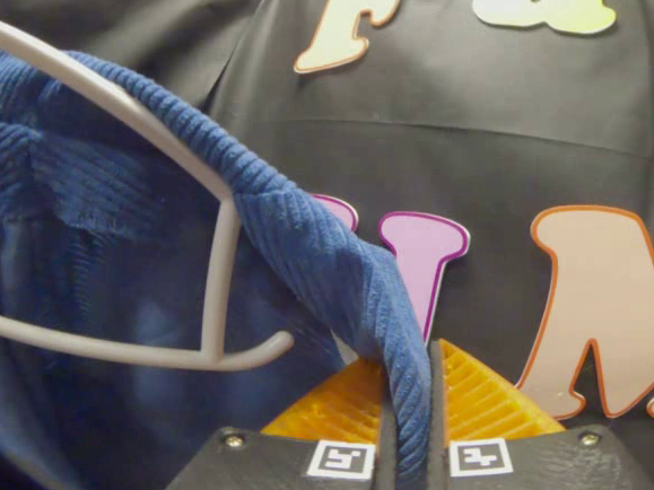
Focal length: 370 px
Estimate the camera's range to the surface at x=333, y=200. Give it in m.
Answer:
0.512
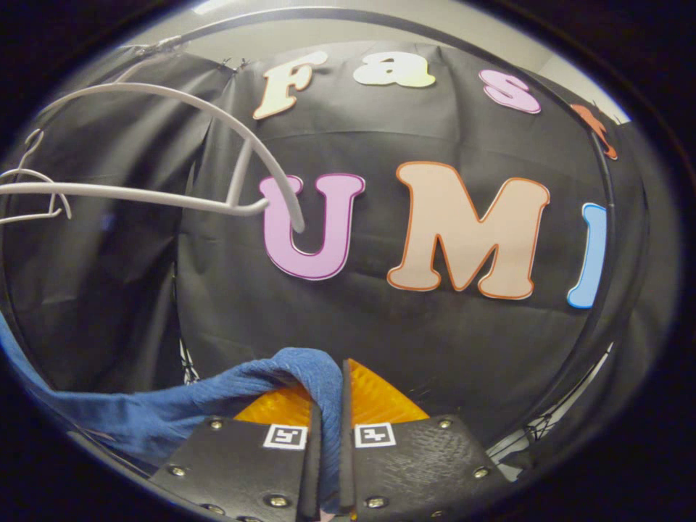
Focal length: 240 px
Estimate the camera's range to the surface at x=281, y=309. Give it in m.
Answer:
0.599
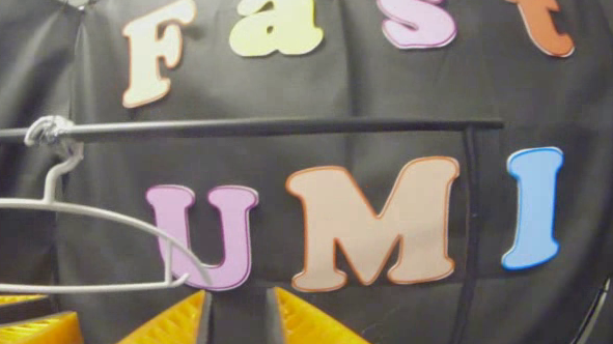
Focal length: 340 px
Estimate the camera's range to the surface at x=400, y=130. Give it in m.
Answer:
0.340
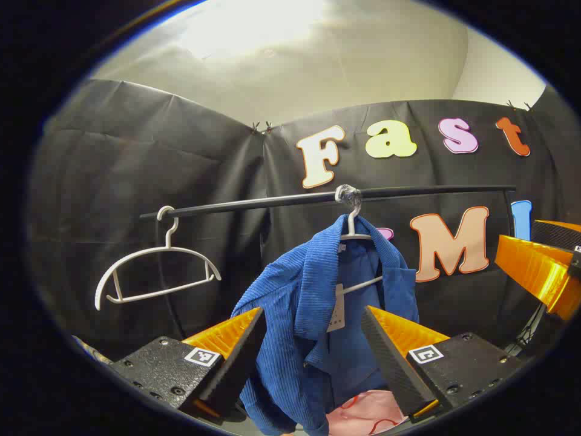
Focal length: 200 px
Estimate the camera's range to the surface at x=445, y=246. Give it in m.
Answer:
0.506
